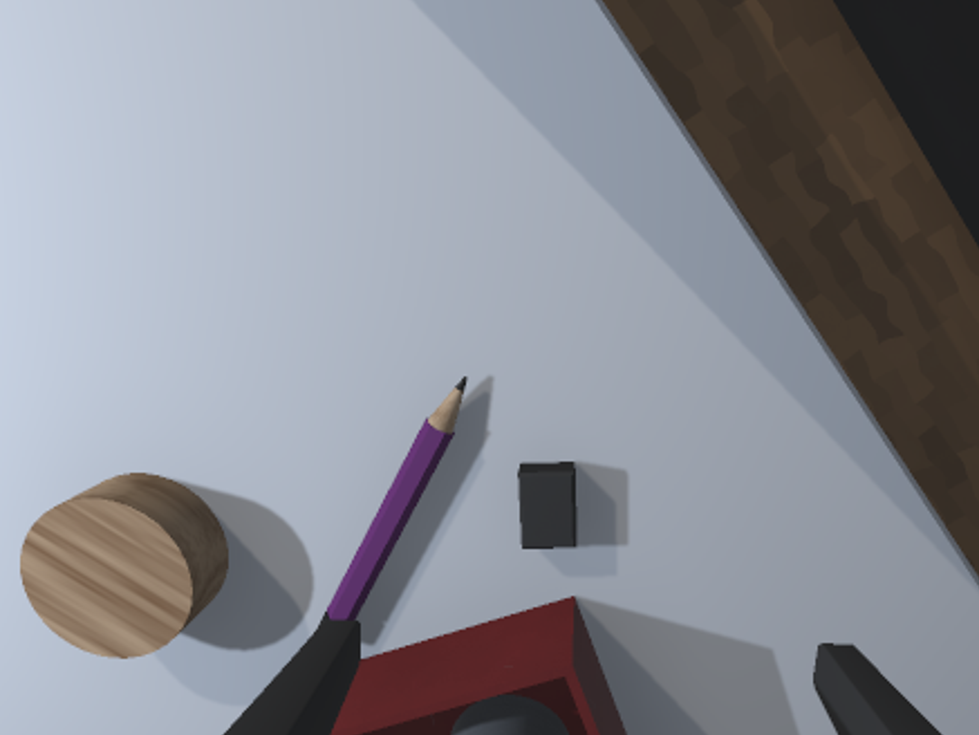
Q1. How far forward of the tool tip is the pencil, along the tool axis (inches)? Digits only.
A1. 3.7

Q2. To aim at the tray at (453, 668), must I shift up or down in what my camera sees?
A2. down

Q3. Should you shift left or right to be lined up with the point at (39, 637)?
A3. left

Q4. The gripper must shift which way to line up with the cylinder at (124, 565), left or right?
A4. left

Q5. What is the lateral distance, with direction, from the gripper tips to the block (inches)? Digits only. Count right as positive.
A5. -0.4

Q6. Say whether the point at (308, 162) is less than 9 in from the pincer tips. Reply YES or NO.
A6. YES.

Q7. How would the gripper need to translate, in its own coordinates, for its tips to touch the point at (825, 424) (inches)? Digits only. Positive means right and up and forward.
A7. +3.1, +0.9, +3.8

